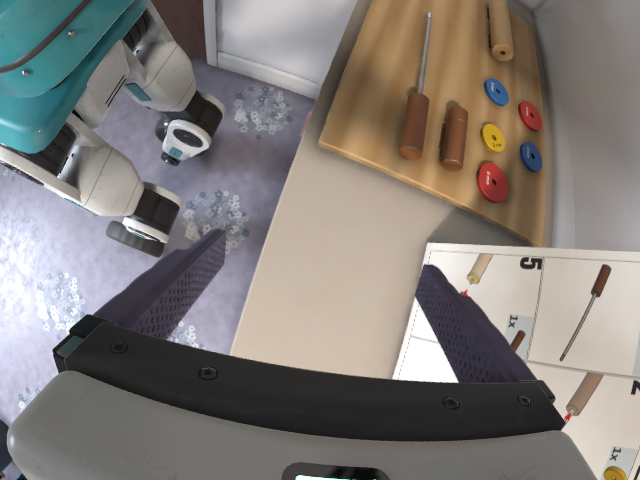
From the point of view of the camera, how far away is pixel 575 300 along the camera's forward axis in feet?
0.739

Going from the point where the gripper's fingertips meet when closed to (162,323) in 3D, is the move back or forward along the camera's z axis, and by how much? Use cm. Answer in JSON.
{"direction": "back", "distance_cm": 9.0}

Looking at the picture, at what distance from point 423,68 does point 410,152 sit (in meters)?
0.144

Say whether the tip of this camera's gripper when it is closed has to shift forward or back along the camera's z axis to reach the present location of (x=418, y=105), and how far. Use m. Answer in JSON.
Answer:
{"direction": "forward", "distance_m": 0.143}

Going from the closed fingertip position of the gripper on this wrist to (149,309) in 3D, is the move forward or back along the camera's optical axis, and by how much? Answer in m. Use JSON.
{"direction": "back", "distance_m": 0.103}

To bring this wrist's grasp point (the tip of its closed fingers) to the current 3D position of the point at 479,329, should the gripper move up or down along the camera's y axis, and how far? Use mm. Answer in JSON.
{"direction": "down", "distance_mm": 24}

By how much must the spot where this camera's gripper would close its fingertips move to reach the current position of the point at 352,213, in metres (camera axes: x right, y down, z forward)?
(0.033, -0.045, 0.146)

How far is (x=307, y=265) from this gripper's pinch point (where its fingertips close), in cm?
12.7

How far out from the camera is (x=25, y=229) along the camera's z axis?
0.929 m

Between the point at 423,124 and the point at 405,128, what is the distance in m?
0.023

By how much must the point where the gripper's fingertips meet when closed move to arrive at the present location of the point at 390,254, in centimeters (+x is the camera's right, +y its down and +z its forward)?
(7.7, 0.0, 15.0)

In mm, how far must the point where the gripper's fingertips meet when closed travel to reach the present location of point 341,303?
140

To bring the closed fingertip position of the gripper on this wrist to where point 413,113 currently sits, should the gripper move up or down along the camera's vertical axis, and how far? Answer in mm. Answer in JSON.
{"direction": "up", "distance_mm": 163}

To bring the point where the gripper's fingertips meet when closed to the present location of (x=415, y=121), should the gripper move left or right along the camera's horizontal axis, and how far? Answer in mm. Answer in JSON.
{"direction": "right", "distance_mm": 107}

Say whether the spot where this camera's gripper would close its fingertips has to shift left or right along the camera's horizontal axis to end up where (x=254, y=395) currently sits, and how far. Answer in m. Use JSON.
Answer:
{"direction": "left", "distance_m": 0.016}

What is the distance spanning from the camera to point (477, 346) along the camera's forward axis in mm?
120

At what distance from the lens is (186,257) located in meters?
0.149

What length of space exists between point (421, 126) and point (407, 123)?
1.7 centimetres

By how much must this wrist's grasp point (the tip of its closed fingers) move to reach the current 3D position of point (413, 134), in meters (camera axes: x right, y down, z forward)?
(0.102, -0.133, 0.132)

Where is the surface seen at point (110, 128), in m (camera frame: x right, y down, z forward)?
(-0.850, -0.452, 1.076)
